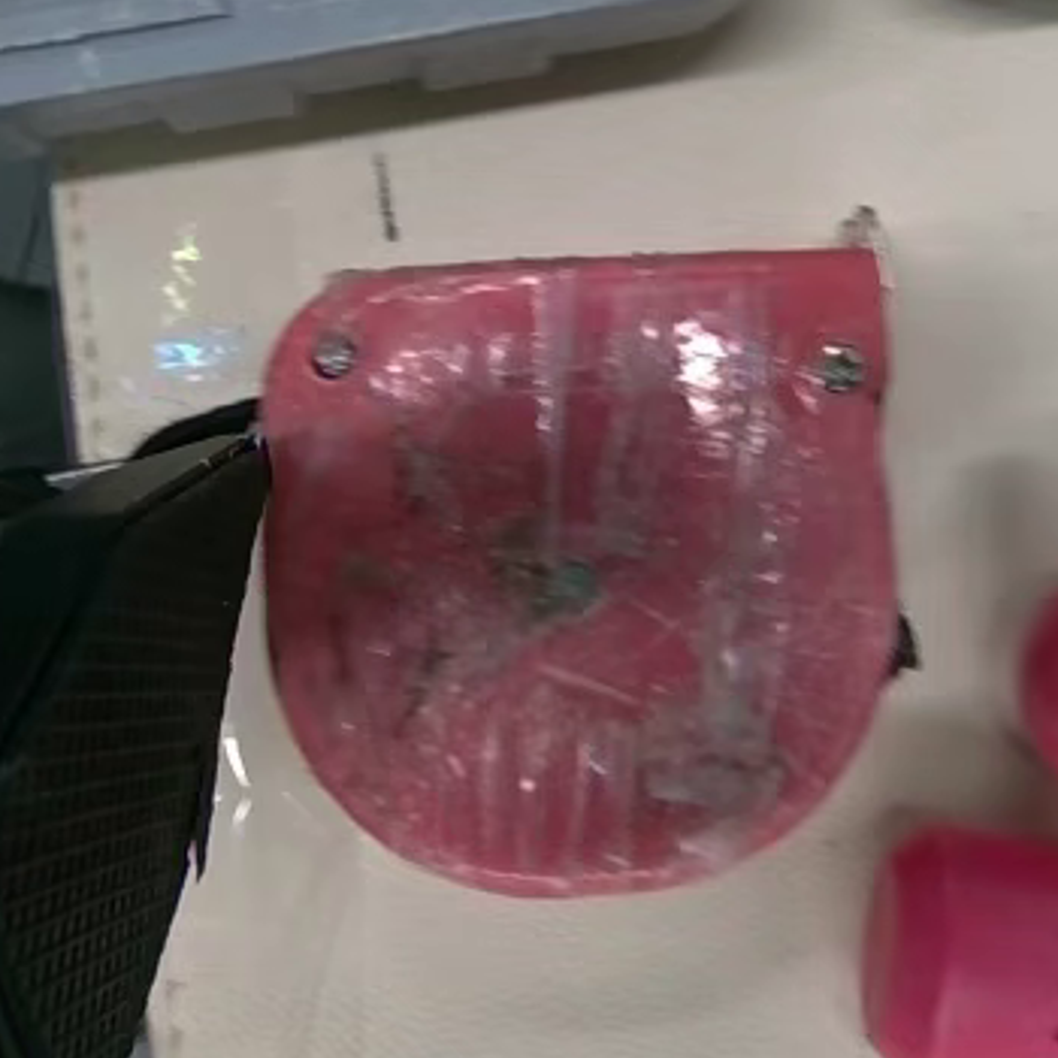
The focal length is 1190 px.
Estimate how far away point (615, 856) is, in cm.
9.7
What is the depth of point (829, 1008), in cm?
11.2
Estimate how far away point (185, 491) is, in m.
0.086
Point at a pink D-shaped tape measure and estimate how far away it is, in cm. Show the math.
Location: (578, 566)
Edge pixels: (567, 261), (594, 892)
Size in the image = sqrt((594 - 567)**2 + (892 - 261)**2) = 632 px
Actual size ~ 5.2 cm
Depth = focal length * actual size / size in the image = 1190 * 5.2 / 632 = 9.8 cm
